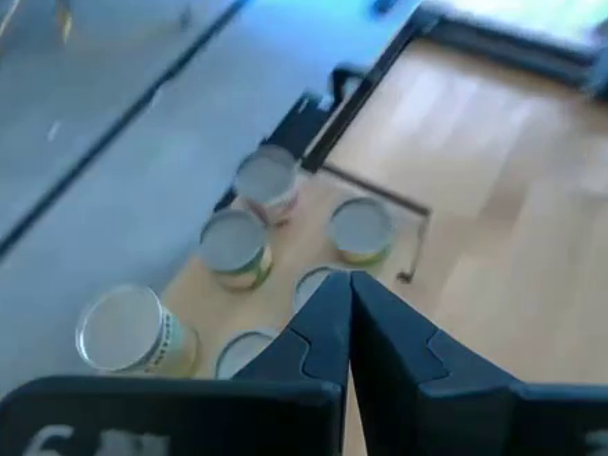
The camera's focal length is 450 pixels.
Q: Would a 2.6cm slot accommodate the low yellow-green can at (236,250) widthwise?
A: No
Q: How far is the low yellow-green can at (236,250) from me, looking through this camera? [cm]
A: 41.4
